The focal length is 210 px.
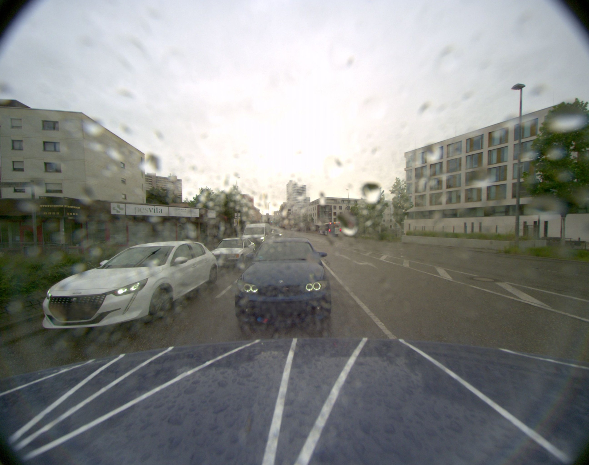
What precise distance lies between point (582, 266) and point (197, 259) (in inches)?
588

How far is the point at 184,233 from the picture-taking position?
21.8 m

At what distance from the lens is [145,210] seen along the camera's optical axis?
16.4m

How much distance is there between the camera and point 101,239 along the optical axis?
621 inches

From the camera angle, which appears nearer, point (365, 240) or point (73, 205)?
point (73, 205)

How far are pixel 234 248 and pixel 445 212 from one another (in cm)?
4852

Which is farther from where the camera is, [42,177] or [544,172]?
[42,177]

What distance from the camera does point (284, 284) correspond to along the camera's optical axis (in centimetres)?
350

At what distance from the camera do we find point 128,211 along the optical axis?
15553mm

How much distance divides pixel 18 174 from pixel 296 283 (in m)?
43.4

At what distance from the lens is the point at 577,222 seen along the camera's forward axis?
31.1 meters

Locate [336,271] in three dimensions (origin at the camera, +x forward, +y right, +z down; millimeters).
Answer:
(8590, 1691, 1513)

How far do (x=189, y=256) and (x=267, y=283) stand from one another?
301 cm

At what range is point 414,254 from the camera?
1346 centimetres

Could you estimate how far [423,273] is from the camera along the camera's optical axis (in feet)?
25.3

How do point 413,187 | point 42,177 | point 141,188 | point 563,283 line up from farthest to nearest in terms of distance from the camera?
point 413,187
point 141,188
point 42,177
point 563,283

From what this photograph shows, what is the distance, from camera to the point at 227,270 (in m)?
9.63

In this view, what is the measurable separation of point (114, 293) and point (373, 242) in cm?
2405

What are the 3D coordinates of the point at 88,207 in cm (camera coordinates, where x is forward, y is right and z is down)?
(1417, -1418, -185)

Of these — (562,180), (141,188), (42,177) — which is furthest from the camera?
(141,188)

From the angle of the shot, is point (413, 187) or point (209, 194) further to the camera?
point (413, 187)

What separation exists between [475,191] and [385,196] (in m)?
25.2

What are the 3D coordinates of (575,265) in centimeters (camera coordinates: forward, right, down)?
(878, 1187, 132)
